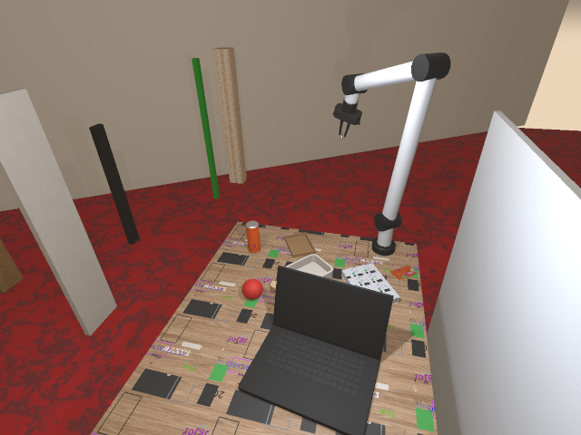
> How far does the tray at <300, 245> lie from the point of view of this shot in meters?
1.45 meters.
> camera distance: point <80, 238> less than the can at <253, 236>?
No.
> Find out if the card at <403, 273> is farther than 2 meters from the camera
No.
